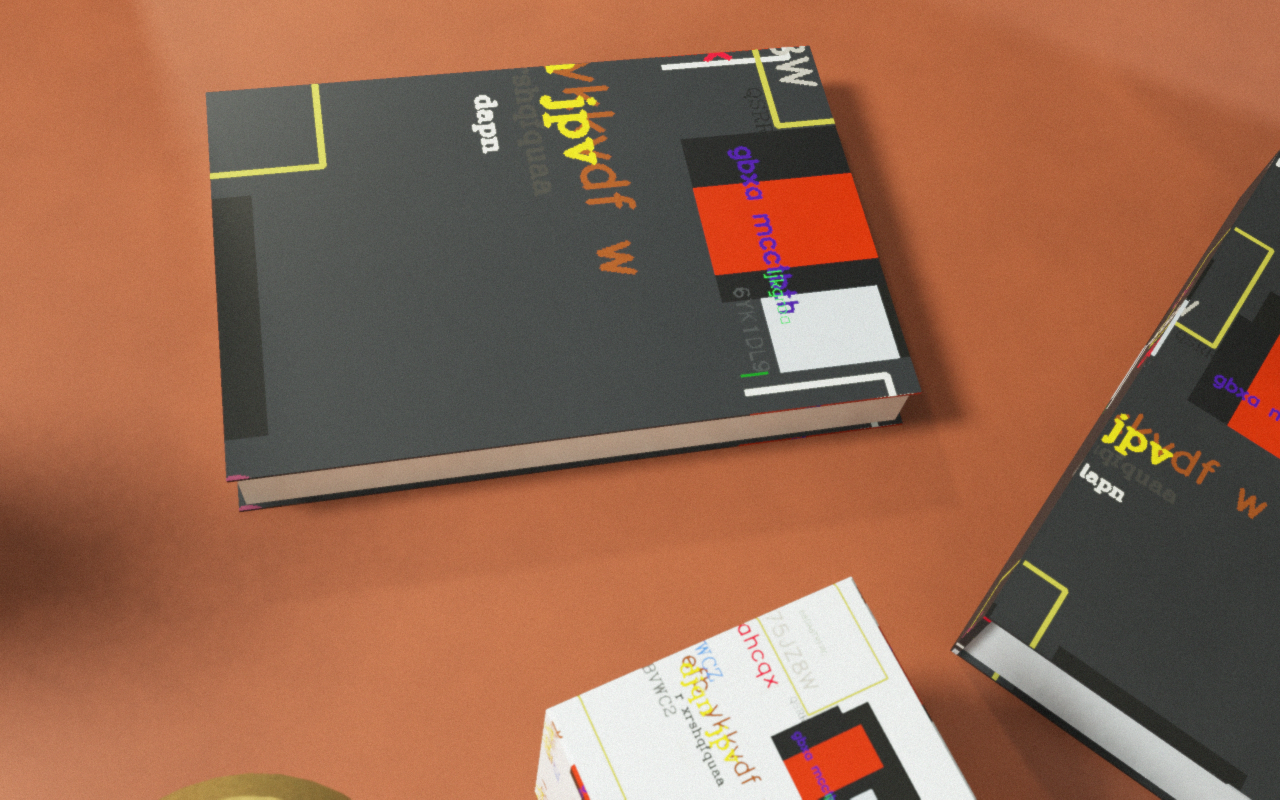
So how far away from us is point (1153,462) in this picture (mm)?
Depth: 344 millimeters.
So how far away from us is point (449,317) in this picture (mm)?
Depth: 354 millimeters.
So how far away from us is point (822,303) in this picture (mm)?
Depth: 368 millimeters.
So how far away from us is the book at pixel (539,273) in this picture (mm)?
Depth: 363 millimeters.
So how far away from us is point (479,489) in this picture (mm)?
Depth: 353 millimeters.
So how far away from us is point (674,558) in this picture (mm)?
Depth: 349 millimeters.
